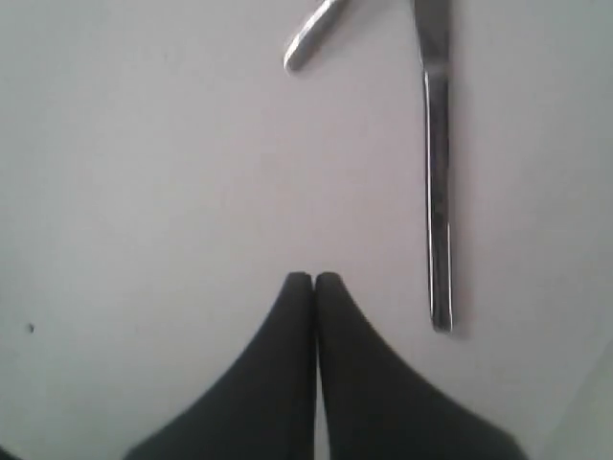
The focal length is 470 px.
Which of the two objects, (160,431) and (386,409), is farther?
(160,431)

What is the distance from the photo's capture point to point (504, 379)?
21.9 centimetres

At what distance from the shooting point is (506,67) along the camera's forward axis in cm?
20.9

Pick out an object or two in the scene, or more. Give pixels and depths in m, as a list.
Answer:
- bench (144, 192): 0.242 m

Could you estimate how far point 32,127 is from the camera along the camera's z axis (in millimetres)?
249

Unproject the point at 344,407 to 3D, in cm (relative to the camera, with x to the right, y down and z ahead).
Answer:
(0.6, 3.0, 7.3)

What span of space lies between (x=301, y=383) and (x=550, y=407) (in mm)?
172

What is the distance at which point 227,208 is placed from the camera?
0.771 ft

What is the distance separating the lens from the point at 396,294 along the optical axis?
8.87 inches

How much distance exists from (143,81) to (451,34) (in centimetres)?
14.9

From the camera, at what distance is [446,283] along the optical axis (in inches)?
8.68

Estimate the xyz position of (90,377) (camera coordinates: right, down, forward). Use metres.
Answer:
(-0.114, 0.088, 0.254)

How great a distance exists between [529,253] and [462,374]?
0.064 metres

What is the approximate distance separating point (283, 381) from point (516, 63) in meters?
0.185

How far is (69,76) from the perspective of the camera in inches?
9.60

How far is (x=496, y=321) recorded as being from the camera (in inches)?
8.58

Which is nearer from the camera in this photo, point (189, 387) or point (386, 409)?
point (386, 409)

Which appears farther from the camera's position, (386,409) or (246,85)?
(246,85)
